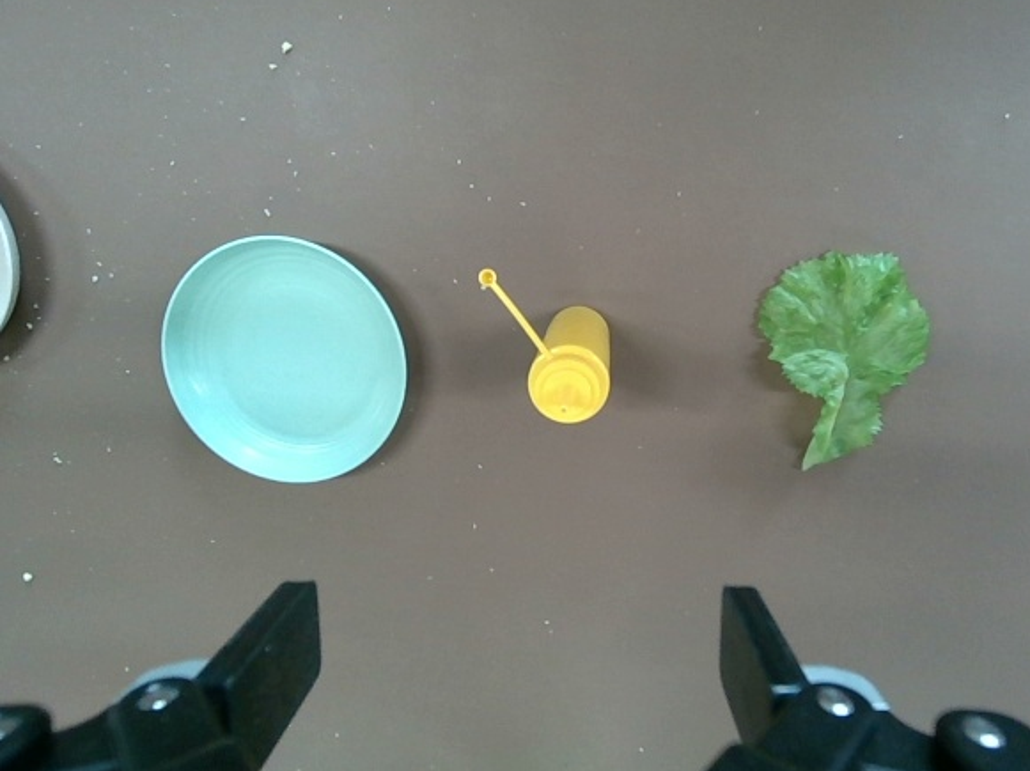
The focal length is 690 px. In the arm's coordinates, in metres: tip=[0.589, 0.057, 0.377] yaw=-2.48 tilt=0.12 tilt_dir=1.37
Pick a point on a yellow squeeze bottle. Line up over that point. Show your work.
Yellow squeeze bottle: at (569, 376)
Spot straight below the gripper: (584, 380)
Error right in the image ≈ -0.009 m
Error up in the image ≈ 0.002 m
Image right, in the arm's axes = (cos(yaw), sin(yaw)) = (cos(-2.48), sin(-2.48)) = (-0.789, -0.614)
Image up, in the arm's axes = (-sin(yaw), cos(yaw)) = (0.614, -0.789)
Move = error right × image right + error up × image up = -0.009 × (-0.789, -0.614) + 0.002 × (0.614, -0.789) = (0.008, 0.004) m
New position = tip + move = (0.589, 0.057) + (0.008, 0.004) = (0.597, 0.061) m
Length of the move = √(0.008² + 0.004²) = 0.009 m
Lined up already (within 0.02 m)? 0.009 < 0.02, so yes
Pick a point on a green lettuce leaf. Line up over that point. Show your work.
Green lettuce leaf: at (844, 327)
Spot straight below the gripper: (584, 380)
Error right in the image ≈ 0.186 m
Error up in the image ≈ 0.007 m
Image right, in the arm's axes = (cos(yaw), sin(yaw)) = (cos(-2.48), sin(-2.48)) = (-0.789, -0.614)
Image up, in the arm's axes = (-sin(yaw), cos(yaw)) = (0.614, -0.789)
Move = error right × image right + error up × image up = 0.186 × (-0.789, -0.614) + 0.007 × (0.614, -0.789) = (-0.142, -0.120) m
New position = tip + move = (0.589, 0.057) + (-0.142, -0.120) = (0.447, -0.063) m
Length of the move = √((-0.142)² + (-0.120)²) = 0.186 m
Lined up already (within 0.02 m)? 0.186 ≥ 0.02, so no
